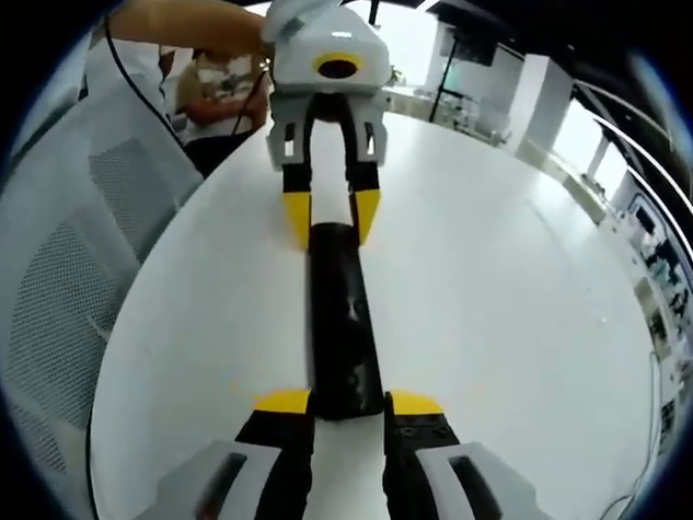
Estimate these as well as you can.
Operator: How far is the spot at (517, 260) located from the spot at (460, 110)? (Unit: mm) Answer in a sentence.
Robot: I get 2164mm.
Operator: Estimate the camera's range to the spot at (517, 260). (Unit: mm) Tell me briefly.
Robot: Depth: 229mm.
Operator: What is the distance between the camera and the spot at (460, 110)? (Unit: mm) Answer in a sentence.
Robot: Its depth is about 1634mm.
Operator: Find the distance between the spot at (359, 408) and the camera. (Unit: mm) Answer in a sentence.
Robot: The spot at (359, 408) sits about 95mm away.
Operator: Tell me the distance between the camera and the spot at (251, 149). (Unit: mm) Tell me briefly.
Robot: Maybe 338mm.
